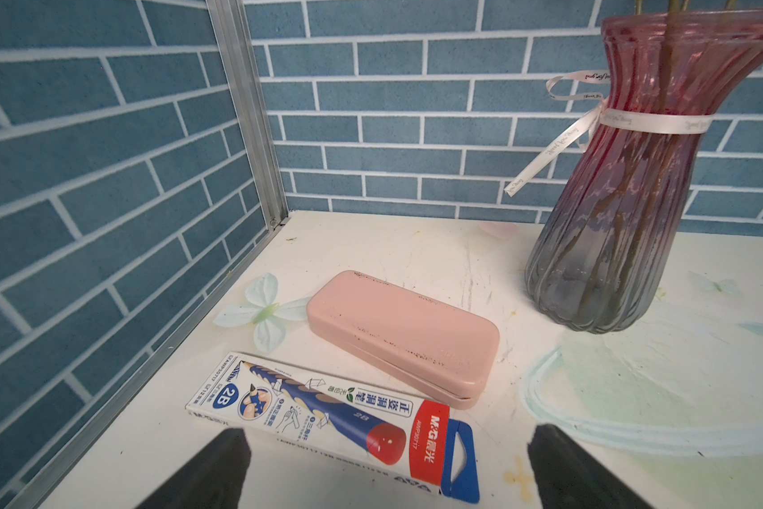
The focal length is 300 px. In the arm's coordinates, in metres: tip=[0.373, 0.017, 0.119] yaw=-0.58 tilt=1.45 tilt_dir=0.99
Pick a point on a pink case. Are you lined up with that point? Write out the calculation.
Pink case: pixel (432, 344)
Where the gripper would land, going straight down: below the picture
Offset right in the picture ≈ 0.034 m
Offset up in the picture ≈ 0.107 m
Picture right, in the arm's axes = (cos(yaw), sin(yaw)) = (cos(-0.58), sin(-0.58)) = (0.836, -0.548)
Picture up, in the arm's axes = (-sin(yaw), cos(yaw)) = (0.548, 0.836)
Move = offset right · picture right + offset up · picture up = 0.034 · (0.836, -0.548) + 0.107 · (0.548, 0.836) = (0.087, 0.071) m
New position = tip + move = (0.373, 0.017) + (0.087, 0.071) = (0.460, 0.088) m
Length of the move = √(0.087² + 0.071²) = 0.112 m
Lined up (within 0.02 m)? 0.112 ≥ 0.02, so no
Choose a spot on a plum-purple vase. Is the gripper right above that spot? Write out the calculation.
Plum-purple vase: pixel (679, 60)
Where the gripper would land, going straight down: below the picture
Offset right in the picture ≈ 0.157 m
Offset up in the picture ≈ 0.138 m
Picture right, in the arm's axes = (cos(yaw), sin(yaw)) = (cos(-0.58), sin(-0.58)) = (0.836, -0.548)
Picture up, in the arm's axes = (-sin(yaw), cos(yaw)) = (0.548, 0.836)
Move = offset right · picture right + offset up · picture up = 0.157 · (0.836, -0.548) + 0.138 · (0.548, 0.836) = (0.207, 0.029) m
New position = tip + move = (0.373, 0.017) + (0.207, 0.029) = (0.580, 0.046) m
Length of the move = √(0.207² + 0.029²) = 0.209 m
Lined up (within 0.02 m)? 0.209 ≥ 0.02, so no
